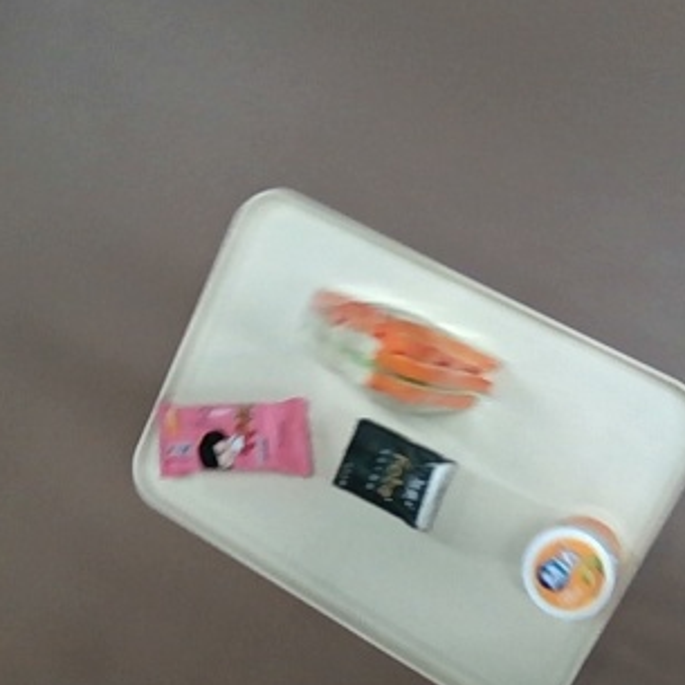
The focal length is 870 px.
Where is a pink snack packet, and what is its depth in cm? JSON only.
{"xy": [223, 434], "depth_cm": 63.7}
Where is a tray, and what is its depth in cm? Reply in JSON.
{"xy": [587, 432], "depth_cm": 59.3}
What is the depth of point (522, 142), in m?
0.603
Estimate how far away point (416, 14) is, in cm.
62.3
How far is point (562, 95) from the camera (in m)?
0.594
